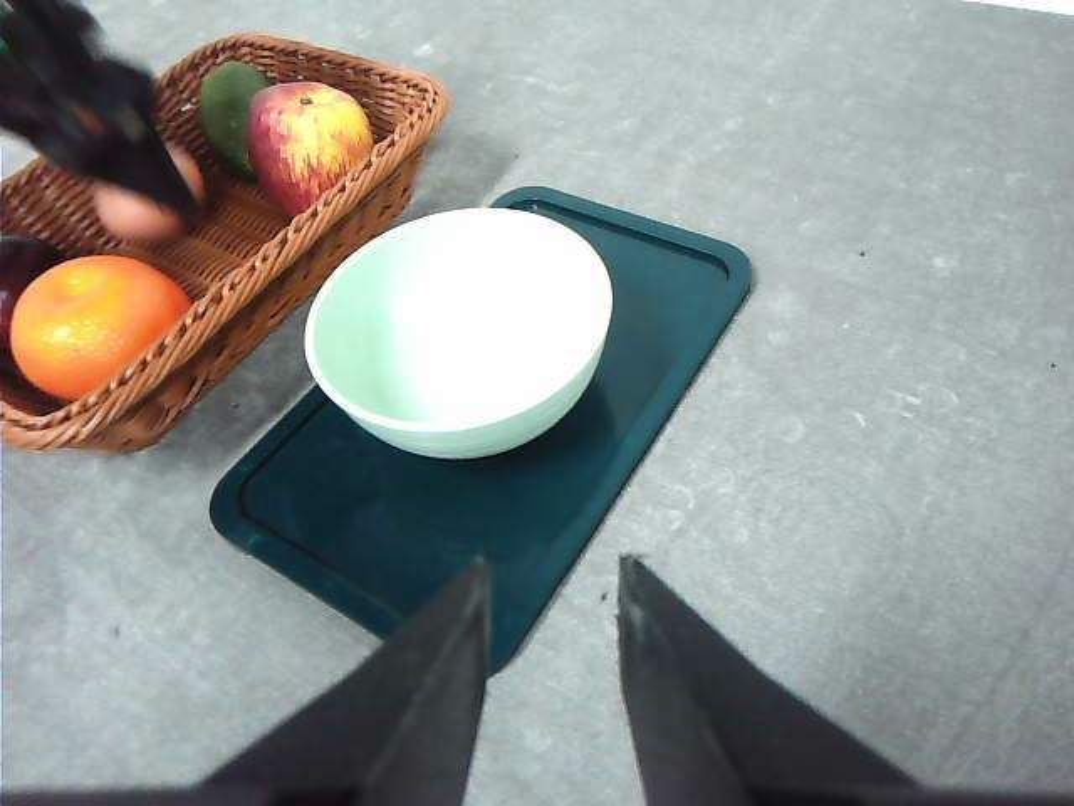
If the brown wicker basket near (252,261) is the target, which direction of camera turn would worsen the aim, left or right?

right

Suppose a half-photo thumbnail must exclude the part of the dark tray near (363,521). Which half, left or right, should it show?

right

